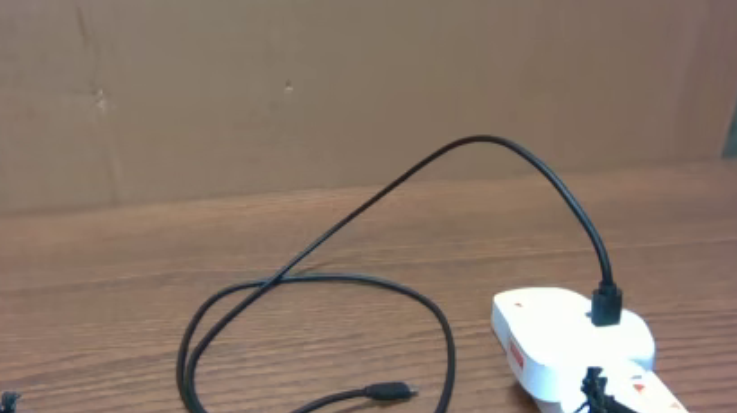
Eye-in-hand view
Does the camera see pixel (x=558, y=395) from a shorter distance than pixel (x=211, y=139)? Write 1 for yes and 0 for no.

1

Distance of pixel (x=452, y=191) from the lens?

0.626 meters

How far do you reckon pixel (x=223, y=207) is from pixel (x=284, y=74)?

0.151 meters

how far between pixel (x=207, y=198) and pixel (x=211, y=139)

0.066 meters

Tell me the distance between the camera and pixel (x=284, y=74).

0.586 meters

